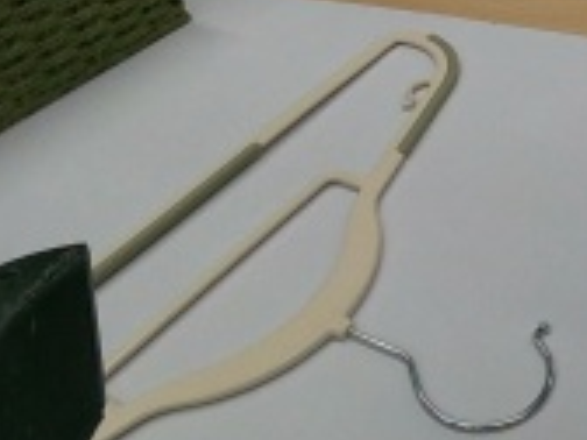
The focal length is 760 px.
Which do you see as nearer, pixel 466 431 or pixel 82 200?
pixel 466 431

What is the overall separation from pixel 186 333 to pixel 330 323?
0.194 feet

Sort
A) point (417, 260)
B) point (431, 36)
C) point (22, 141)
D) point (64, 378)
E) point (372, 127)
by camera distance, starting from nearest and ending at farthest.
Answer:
point (64, 378), point (417, 260), point (372, 127), point (431, 36), point (22, 141)

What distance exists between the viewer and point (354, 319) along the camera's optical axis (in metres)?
0.287

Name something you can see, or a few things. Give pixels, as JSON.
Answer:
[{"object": "beige hanger", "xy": [351, 270]}]

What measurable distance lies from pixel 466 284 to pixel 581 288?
0.141 feet

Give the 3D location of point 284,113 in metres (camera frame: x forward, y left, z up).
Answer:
(0.421, 0.004, 0.058)

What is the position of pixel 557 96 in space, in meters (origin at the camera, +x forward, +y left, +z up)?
(0.370, -0.132, 0.062)

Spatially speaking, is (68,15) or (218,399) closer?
(218,399)

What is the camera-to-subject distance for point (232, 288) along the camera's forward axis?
320 mm

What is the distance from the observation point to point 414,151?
364mm

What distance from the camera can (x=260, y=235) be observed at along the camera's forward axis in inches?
13.47

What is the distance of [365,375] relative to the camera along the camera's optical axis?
26.5 centimetres

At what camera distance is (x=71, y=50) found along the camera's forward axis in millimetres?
509

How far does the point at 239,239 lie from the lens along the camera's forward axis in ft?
1.134

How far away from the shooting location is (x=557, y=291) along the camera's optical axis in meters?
0.272

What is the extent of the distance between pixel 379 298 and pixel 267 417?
0.064 m

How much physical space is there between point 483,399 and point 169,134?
0.257 m
